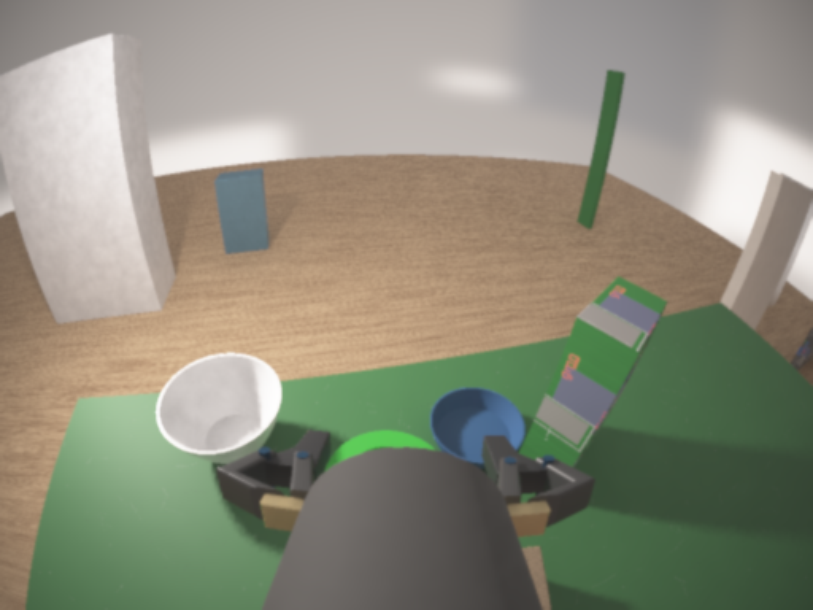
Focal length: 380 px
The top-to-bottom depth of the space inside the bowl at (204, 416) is 6 centimeters.
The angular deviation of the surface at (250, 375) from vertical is 23°.
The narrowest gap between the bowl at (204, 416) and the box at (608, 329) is 23 centimeters.
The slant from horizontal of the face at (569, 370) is 90°.
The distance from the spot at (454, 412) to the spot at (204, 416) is 28 centimeters.
